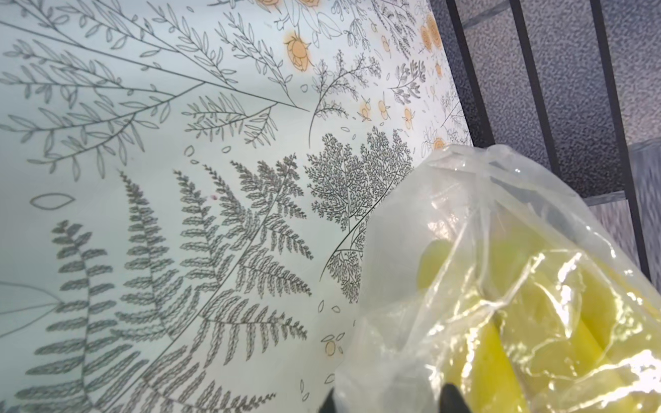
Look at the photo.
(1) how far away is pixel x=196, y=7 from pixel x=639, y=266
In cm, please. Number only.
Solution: 65.7
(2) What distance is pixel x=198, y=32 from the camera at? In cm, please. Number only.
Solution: 16.4
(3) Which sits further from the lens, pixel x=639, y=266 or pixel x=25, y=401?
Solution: pixel x=639, y=266
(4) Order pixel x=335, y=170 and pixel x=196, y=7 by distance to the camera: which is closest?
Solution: pixel x=196, y=7
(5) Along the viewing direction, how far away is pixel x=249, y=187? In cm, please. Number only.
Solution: 16.7
